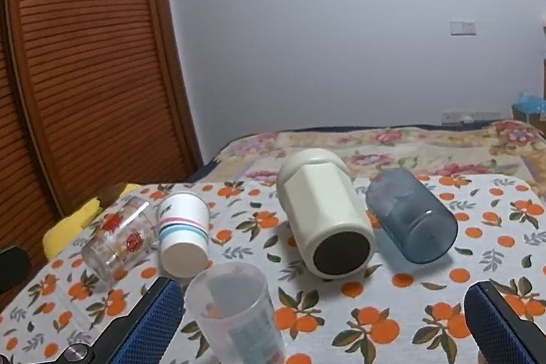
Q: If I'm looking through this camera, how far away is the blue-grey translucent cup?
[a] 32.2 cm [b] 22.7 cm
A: a
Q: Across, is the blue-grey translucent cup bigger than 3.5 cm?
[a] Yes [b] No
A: a
